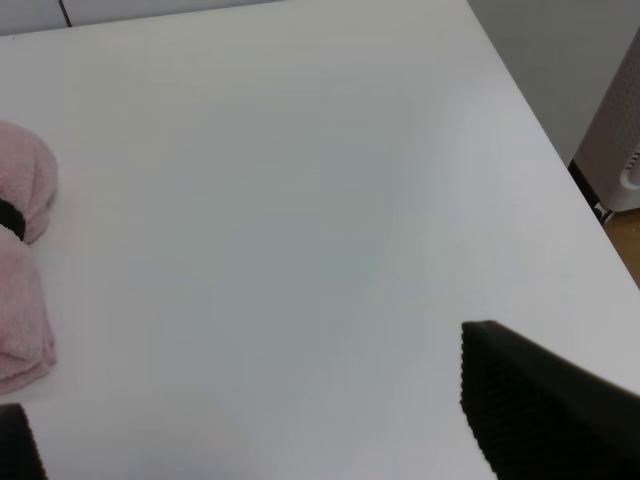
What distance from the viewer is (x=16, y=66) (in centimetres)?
56.4

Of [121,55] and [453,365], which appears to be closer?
[453,365]

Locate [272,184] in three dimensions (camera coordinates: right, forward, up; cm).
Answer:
(-3.4, 45.6, 4.5)

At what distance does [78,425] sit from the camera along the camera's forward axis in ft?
1.114

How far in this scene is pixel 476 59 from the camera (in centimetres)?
54.8

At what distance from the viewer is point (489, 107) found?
50.5 cm

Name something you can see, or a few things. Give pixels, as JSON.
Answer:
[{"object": "pink towel", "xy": [25, 271]}]

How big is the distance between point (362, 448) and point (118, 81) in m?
0.392

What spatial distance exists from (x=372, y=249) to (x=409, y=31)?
0.882 ft

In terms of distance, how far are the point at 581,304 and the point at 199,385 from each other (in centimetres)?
24.0

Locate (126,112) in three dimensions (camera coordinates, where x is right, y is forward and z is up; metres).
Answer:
(-0.163, 0.516, 0.112)

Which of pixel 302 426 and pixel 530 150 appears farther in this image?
pixel 530 150

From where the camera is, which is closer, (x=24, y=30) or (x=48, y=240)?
(x=48, y=240)

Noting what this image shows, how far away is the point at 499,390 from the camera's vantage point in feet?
0.361

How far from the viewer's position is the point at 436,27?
581mm

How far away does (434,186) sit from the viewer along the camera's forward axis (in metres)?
0.449

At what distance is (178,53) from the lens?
1.868ft

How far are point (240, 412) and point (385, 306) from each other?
0.111m
